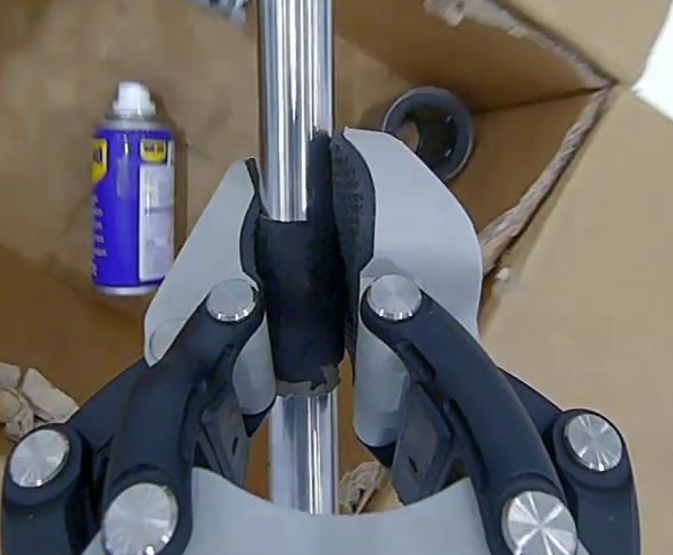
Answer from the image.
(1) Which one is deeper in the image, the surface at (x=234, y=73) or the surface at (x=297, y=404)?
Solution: the surface at (x=234, y=73)
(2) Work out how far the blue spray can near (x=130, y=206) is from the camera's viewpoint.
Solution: 30.0 cm
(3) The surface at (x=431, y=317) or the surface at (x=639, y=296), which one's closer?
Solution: the surface at (x=431, y=317)
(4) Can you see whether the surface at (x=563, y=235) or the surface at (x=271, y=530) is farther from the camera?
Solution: the surface at (x=563, y=235)
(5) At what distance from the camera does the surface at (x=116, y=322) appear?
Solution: 33.7 cm
